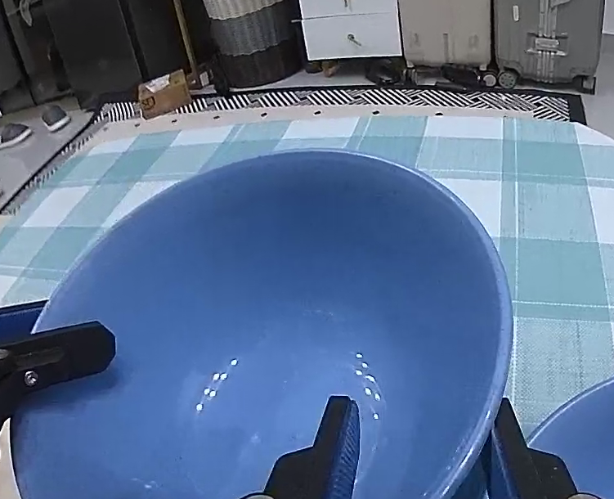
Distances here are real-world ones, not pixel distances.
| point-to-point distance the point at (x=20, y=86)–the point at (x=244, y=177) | 323.4 centimeters. |
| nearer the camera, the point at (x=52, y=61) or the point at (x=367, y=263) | The point at (x=367, y=263). |
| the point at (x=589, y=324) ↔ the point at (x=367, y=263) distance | 19.6 centimeters. |
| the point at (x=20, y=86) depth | 268.5 centimeters. |
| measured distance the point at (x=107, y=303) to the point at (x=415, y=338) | 13.3 centimeters. |
